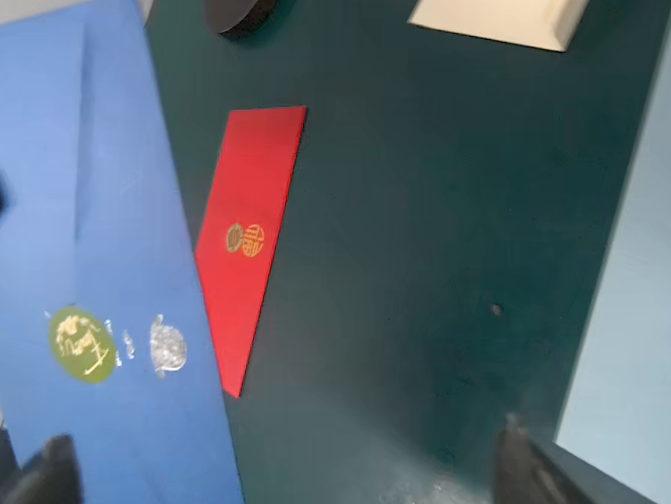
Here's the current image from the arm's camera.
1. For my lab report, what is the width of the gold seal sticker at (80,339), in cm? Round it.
3
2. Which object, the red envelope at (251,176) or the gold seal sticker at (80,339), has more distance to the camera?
red envelope
